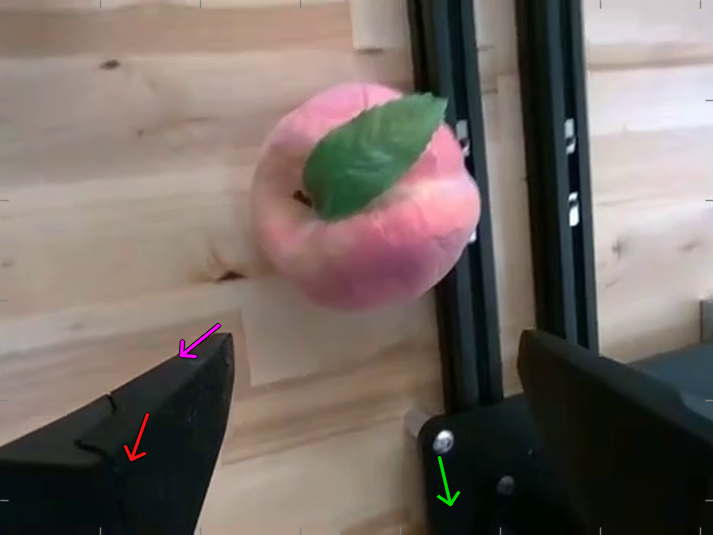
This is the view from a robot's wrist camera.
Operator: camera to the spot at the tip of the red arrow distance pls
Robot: 6.2 centimetres
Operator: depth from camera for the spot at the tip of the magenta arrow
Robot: 8.9 centimetres
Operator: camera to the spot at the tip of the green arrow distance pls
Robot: 21.4 centimetres
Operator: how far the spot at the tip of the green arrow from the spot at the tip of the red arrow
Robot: 18.6 centimetres
